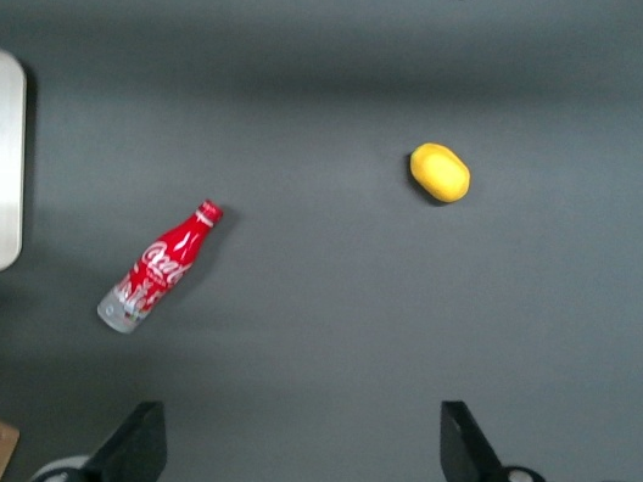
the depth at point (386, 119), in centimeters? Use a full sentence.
The distance between the lens and point (386, 119) is 60.9 centimeters.

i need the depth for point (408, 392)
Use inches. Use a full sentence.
The distance between the lens and point (408, 392) is 24.7 inches.

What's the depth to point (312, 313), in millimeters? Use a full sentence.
The camera sees point (312, 313) at a depth of 618 millimeters.

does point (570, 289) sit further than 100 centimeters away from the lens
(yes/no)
no

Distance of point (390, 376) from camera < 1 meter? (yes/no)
yes

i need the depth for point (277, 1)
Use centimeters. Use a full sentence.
The range from the camera to point (277, 1) is 59.8 centimeters.

